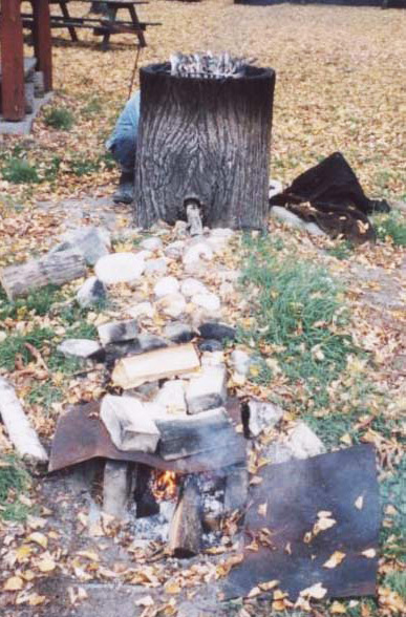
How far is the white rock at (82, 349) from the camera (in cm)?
445.3
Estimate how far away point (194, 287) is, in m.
4.90
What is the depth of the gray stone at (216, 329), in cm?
452.7
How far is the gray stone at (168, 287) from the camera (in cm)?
490.6
